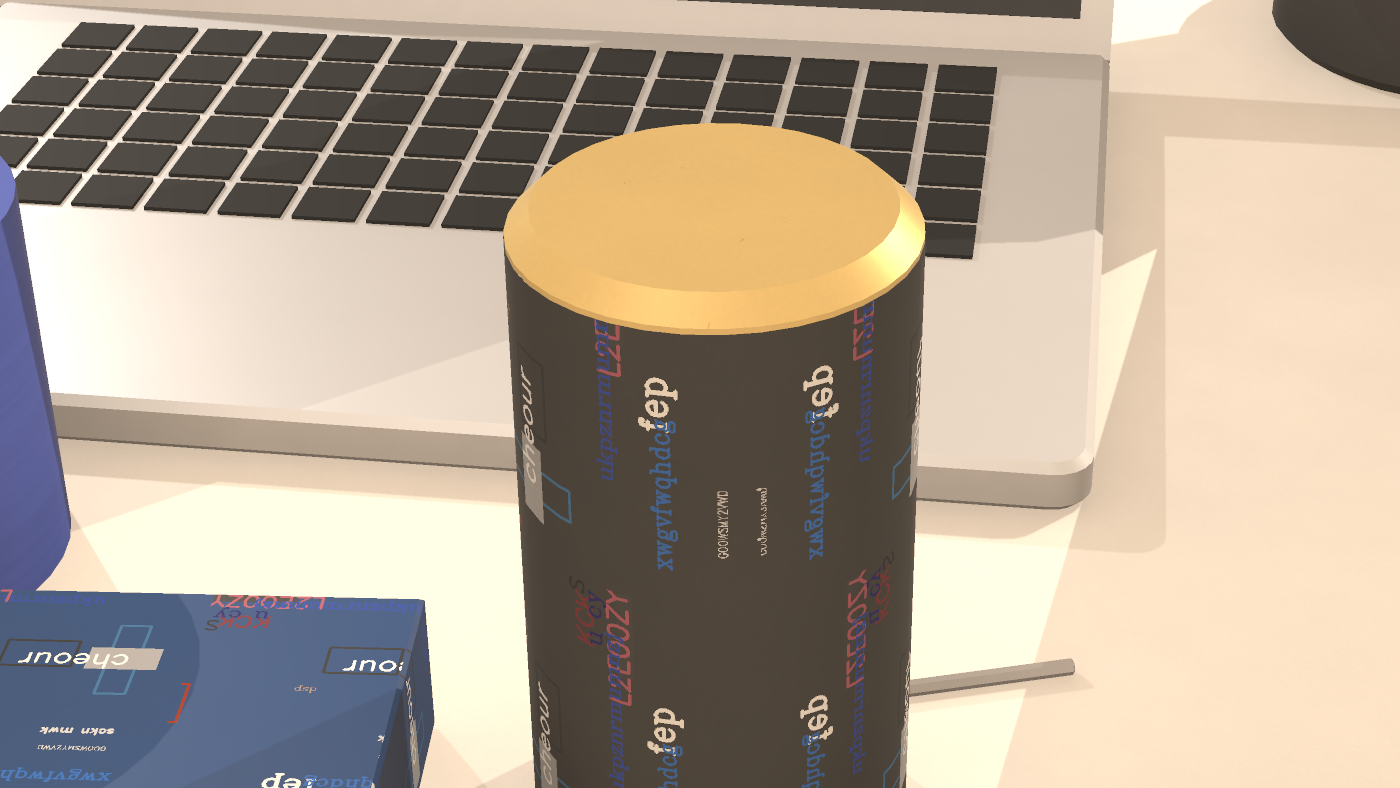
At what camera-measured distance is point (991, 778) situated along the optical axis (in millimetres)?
475

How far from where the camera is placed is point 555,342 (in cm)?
39.2

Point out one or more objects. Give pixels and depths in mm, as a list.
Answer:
- can (717, 459): 391 mm

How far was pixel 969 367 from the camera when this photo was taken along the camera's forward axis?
0.577m

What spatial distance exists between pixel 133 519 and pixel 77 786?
0.129m

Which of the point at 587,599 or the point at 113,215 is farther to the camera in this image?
the point at 113,215

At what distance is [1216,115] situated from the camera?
0.716m

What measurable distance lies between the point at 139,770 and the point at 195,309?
0.629 feet

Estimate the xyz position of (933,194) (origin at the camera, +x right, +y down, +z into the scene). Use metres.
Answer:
(0.058, -0.050, 0.648)

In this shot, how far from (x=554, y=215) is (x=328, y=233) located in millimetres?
245

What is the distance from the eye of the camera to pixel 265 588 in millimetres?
529

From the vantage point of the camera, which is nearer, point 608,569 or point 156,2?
point 608,569

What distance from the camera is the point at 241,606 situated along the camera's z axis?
47.3 centimetres

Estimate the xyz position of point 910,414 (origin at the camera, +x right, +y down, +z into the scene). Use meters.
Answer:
(0.033, 0.003, 0.411)

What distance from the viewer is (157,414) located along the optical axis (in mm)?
569

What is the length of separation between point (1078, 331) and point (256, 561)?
0.629 feet

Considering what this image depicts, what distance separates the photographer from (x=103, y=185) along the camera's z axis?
0.659 meters

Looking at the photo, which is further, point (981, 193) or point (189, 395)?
point (981, 193)
